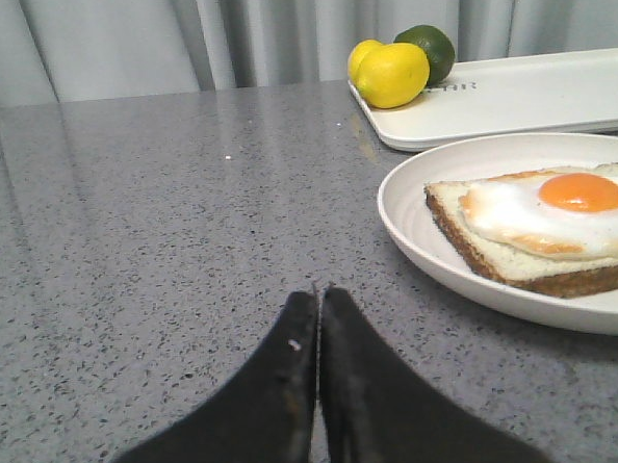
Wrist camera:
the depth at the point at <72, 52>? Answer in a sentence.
The point at <72, 52> sits 65.6 cm from the camera.
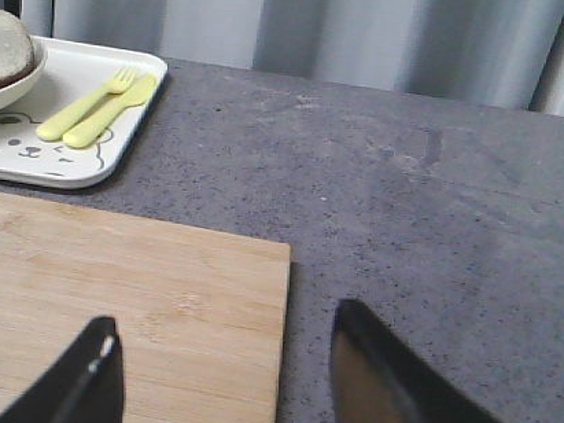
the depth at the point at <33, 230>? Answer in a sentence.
The point at <33, 230> sits 40.2 cm from the camera.
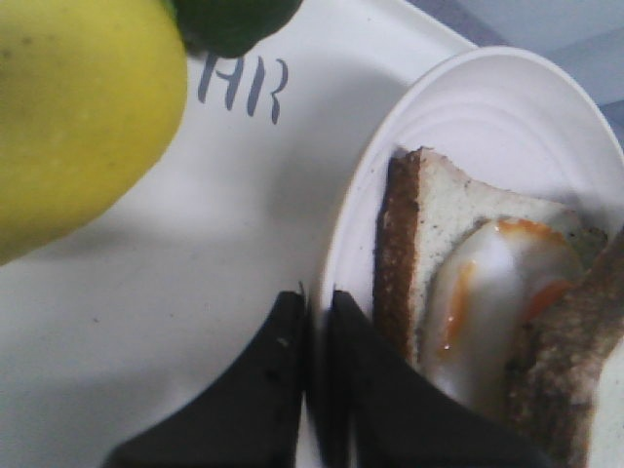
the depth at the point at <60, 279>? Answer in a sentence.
The point at <60, 279> sits 13.5 cm from the camera.
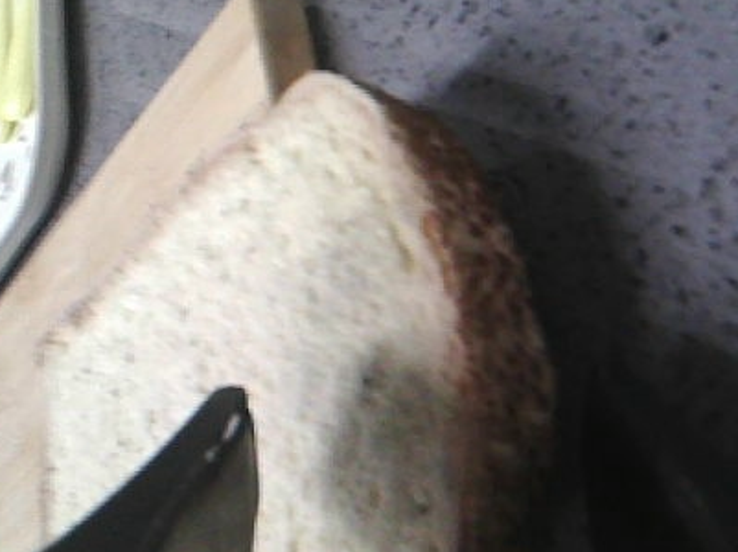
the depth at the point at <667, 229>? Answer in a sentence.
The point at <667, 229> sits 13.6 cm from the camera.
